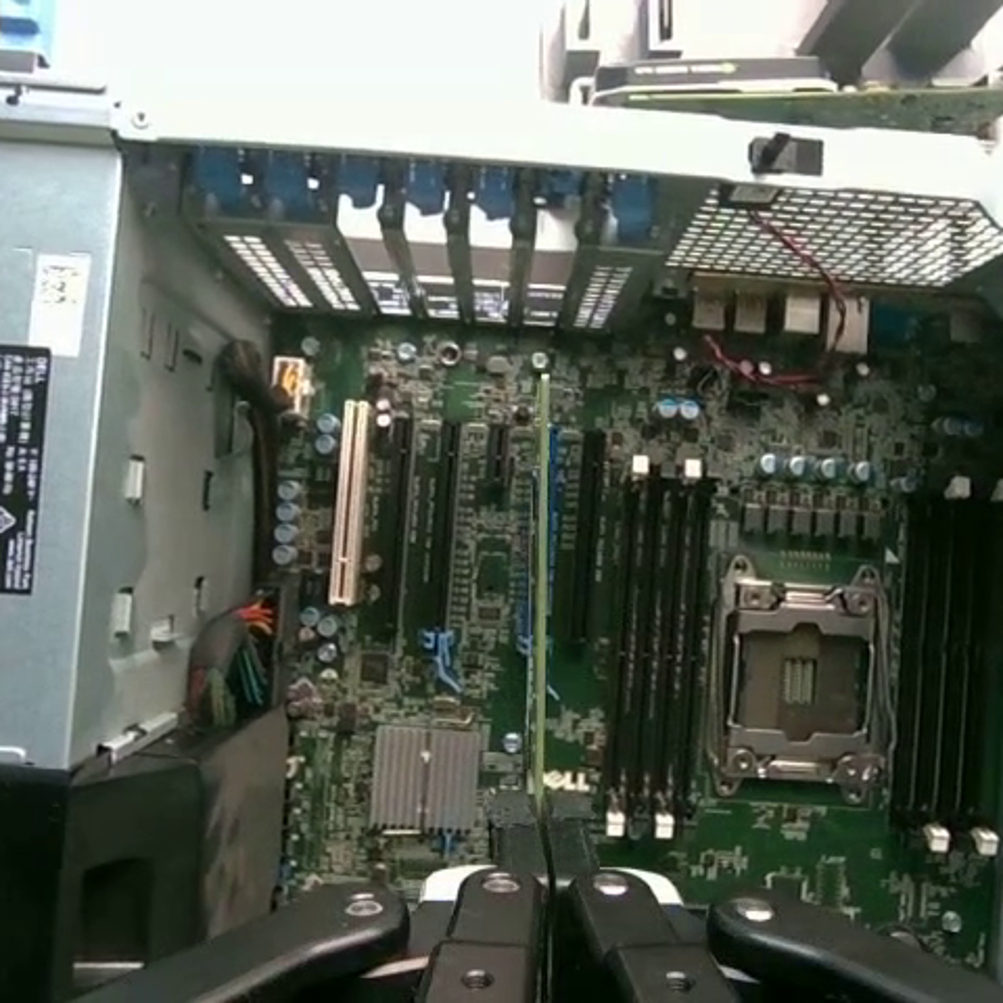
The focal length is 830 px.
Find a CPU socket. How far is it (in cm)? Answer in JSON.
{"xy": [799, 688], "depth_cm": 35.2}
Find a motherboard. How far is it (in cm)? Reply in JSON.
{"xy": [673, 575], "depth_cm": 35.4}
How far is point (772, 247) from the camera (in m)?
0.296
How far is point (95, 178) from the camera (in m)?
0.214
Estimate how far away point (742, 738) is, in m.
0.349
